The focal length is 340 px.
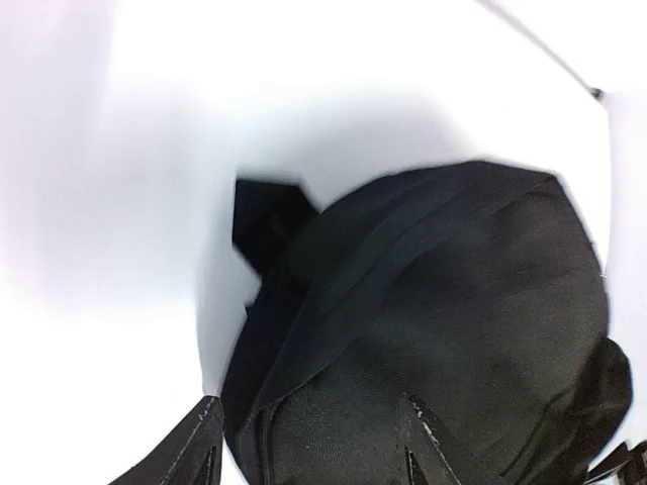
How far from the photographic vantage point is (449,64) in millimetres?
257

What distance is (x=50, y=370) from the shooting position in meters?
0.138

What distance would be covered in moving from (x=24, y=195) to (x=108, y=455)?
0.156 m

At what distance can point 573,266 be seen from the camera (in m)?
0.178

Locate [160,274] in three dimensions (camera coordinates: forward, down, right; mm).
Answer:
(167, 20, -81)

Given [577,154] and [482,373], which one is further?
[577,154]

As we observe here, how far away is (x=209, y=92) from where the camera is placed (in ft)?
0.562

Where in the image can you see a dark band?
(374, 253)

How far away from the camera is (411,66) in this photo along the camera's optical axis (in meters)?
0.237

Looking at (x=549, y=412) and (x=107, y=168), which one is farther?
(x=549, y=412)

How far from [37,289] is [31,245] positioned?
0.023 meters

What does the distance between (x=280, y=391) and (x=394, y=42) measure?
243 mm

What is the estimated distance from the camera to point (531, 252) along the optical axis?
0.170 m

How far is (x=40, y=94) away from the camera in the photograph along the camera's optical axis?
0.127 meters

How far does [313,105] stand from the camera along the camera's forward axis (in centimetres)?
20.1

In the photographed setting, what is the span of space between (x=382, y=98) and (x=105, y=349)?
23.4cm

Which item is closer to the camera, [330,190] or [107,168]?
[107,168]

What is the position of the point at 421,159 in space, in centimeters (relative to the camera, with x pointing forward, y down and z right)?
(24.5, -5.8, 7.9)
